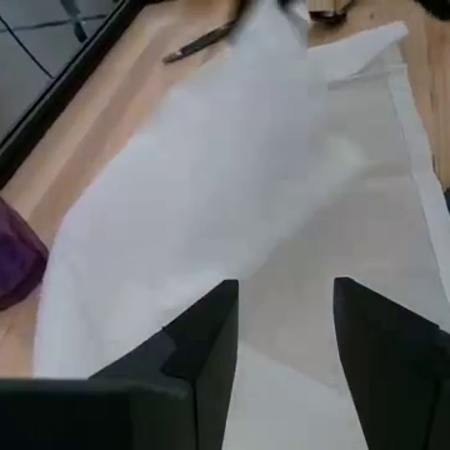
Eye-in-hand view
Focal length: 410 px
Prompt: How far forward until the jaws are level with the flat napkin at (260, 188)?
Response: 18.4 cm

